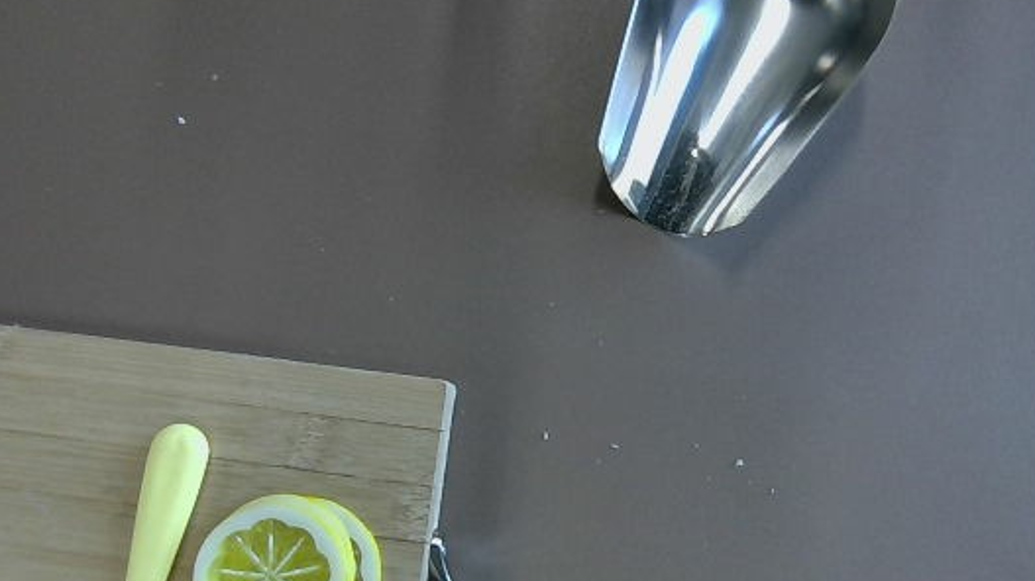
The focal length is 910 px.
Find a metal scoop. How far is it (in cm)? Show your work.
Position in the image: (749, 69)
Opposite edges: (625, 30), (840, 97)
Size in pixels = √((840 - 625)² + (97 - 30)²) = 225 px
Physical size ≈ 8.9 cm
Distance from the camera = focal length · physical size / size in pixels = 910 · 8.9 / 225 = 36.0 cm
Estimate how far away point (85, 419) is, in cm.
36.0
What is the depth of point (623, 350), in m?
0.38
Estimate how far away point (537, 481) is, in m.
0.37
